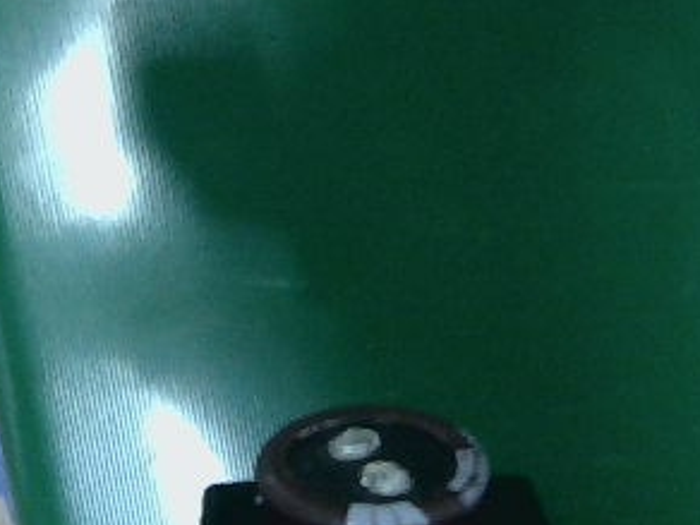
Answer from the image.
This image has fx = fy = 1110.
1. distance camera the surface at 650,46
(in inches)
It's about 8.7 in away.
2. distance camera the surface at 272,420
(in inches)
It's about 9.4 in away.
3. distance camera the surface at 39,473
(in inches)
It's about 9.4 in away.
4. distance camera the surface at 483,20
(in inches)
It's about 8.5 in away.
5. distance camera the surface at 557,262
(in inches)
It's about 9.2 in away.
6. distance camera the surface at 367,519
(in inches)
It's about 5.6 in away.
